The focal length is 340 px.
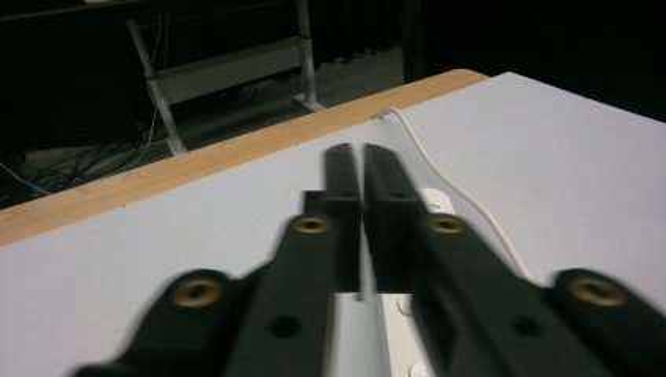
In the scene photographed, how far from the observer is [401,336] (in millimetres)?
203

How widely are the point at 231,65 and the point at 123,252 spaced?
1.62 m

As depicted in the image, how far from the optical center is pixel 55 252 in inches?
12.43

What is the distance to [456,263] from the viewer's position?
0.205 ft

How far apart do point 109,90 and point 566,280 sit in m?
1.96

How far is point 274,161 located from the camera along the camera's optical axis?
41.3 cm

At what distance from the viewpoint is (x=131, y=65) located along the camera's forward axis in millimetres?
1579

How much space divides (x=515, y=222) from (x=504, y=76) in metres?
0.36

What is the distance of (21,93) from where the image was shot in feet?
4.99

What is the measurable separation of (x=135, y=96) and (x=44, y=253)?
1.60m

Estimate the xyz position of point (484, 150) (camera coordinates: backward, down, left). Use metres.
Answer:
(-0.404, -0.046, -0.180)

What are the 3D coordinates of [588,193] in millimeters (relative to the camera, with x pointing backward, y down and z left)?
(-334, 5, -252)

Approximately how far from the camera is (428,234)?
71 mm

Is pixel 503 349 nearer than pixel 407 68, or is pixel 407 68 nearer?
pixel 503 349

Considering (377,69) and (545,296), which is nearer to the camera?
(545,296)

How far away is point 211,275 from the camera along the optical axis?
0.07 m

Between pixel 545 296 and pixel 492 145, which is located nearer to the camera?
pixel 545 296

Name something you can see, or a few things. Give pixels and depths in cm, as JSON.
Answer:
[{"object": "strip", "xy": [398, 332], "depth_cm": 20.6}]
